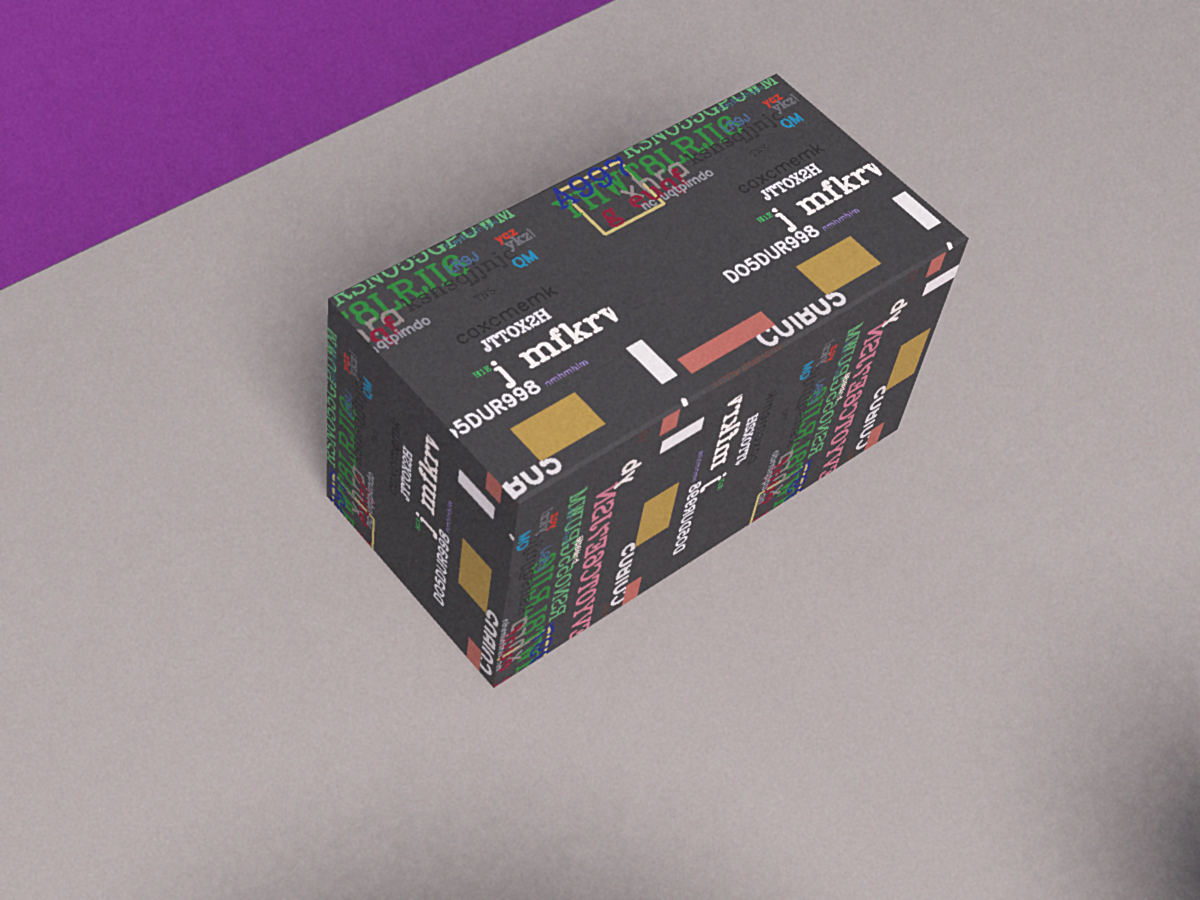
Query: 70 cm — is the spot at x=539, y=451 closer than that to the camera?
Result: Yes.
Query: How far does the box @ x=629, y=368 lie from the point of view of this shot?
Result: 40.7 cm.
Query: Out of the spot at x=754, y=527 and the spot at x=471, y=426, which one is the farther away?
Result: The spot at x=754, y=527.
